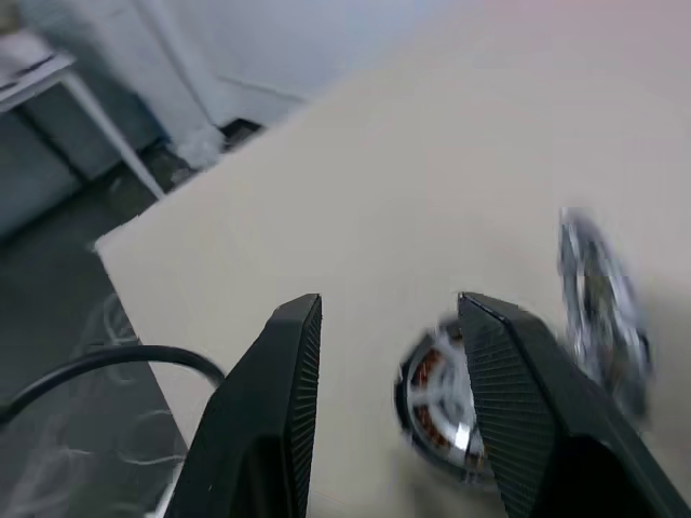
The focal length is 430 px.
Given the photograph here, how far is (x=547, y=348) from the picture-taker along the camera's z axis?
0.070 m

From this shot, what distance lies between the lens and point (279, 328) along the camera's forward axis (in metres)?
0.076

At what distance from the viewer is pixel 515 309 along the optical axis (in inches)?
3.26

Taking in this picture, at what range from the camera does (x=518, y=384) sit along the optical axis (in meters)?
0.068

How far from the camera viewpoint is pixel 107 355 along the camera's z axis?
16.2cm

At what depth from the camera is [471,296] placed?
0.097 m

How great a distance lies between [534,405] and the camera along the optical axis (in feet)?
0.207

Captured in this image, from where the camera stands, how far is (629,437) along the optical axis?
0.059 m

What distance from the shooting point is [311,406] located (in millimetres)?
76
